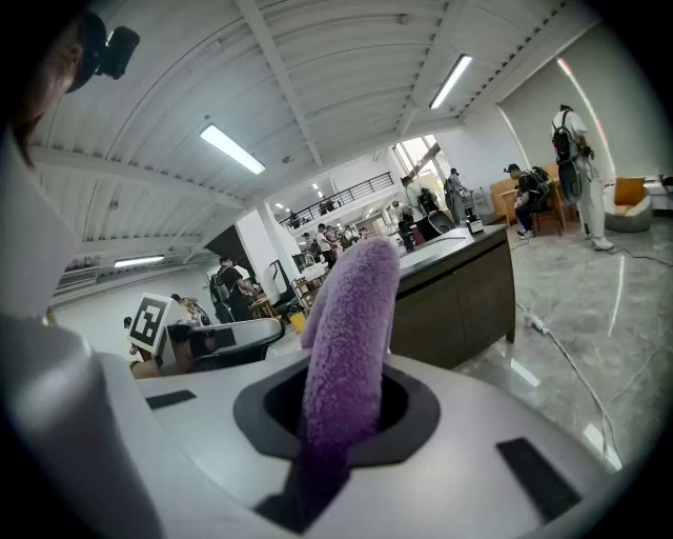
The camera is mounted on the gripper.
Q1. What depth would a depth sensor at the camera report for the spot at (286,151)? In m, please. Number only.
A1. 2.37

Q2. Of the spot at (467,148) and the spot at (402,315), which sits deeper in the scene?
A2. spot at (467,148)

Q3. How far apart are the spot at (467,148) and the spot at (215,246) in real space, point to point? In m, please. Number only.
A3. 7.67

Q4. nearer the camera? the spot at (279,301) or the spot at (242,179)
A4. spot at (242,179)

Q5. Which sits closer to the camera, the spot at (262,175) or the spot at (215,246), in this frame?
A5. spot at (262,175)

